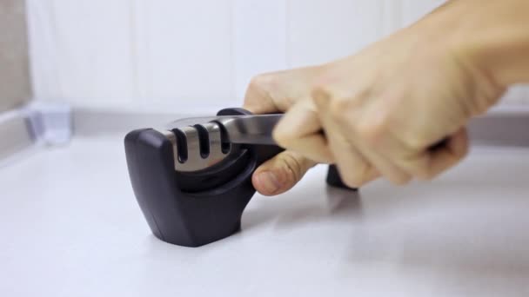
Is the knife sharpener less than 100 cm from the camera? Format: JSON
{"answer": true}

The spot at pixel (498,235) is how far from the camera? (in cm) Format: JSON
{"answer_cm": 60.0}

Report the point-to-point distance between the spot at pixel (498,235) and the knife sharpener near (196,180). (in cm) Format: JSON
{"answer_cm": 21.3}

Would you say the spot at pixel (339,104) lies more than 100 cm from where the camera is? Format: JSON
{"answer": false}

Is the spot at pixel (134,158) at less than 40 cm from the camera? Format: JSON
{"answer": false}

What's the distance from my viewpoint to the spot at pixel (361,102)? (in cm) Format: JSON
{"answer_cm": 46.1}

